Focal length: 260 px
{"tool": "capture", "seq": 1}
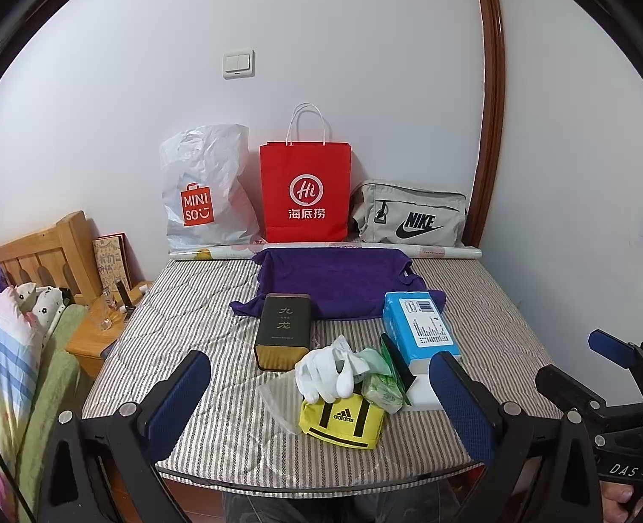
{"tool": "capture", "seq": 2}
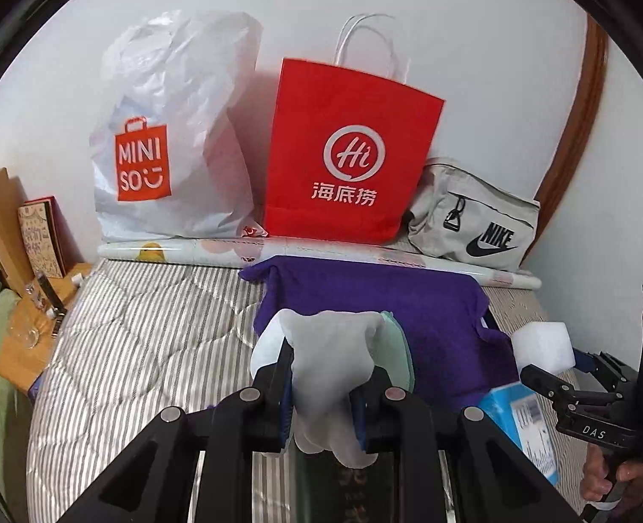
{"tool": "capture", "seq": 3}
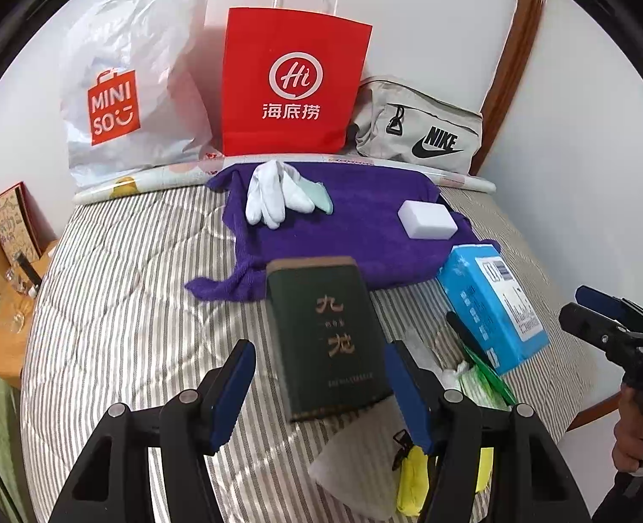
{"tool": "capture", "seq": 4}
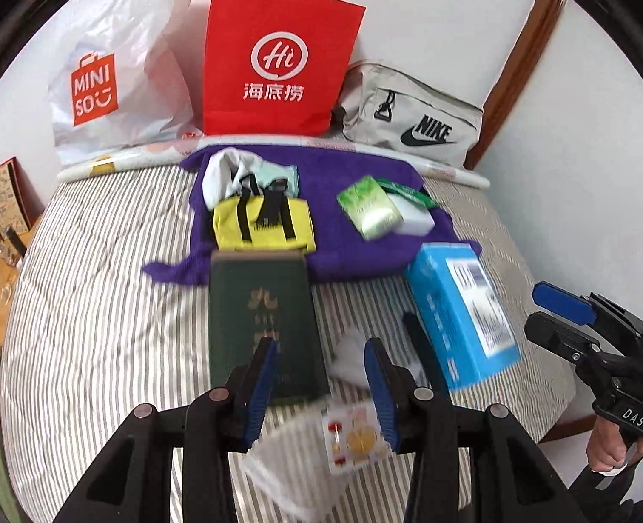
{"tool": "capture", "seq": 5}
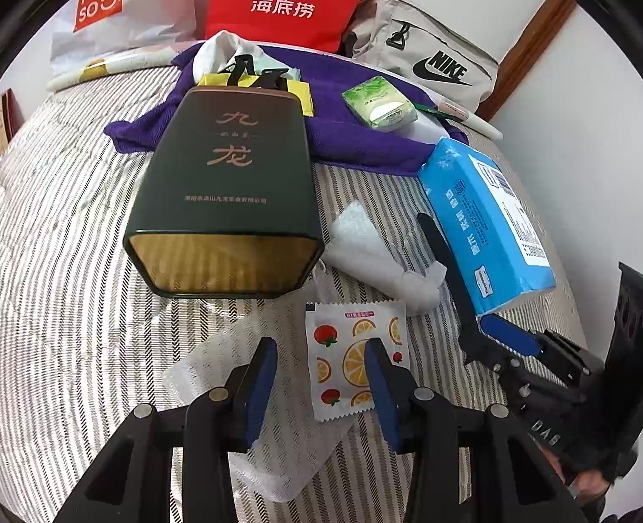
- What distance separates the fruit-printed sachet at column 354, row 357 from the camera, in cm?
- Around 13.2 cm
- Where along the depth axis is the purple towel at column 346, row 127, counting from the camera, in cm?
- Around 18.6 cm
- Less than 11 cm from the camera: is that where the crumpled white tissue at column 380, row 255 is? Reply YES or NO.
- NO
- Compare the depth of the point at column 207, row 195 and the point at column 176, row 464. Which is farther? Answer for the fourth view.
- The point at column 207, row 195
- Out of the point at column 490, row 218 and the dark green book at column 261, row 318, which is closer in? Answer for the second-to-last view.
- The dark green book at column 261, row 318
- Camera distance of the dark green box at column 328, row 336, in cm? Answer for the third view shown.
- Around 17.2 cm
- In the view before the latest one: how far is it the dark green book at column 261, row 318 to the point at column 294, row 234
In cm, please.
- Around 12.3 cm
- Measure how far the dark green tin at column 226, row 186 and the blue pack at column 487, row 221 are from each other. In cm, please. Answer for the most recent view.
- Around 17.9 cm
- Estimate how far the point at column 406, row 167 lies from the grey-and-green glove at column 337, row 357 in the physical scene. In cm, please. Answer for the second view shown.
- Around 34.0 cm
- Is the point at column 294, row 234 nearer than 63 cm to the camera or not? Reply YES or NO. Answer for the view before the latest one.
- YES
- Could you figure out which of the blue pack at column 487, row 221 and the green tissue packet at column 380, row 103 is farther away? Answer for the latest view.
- The green tissue packet
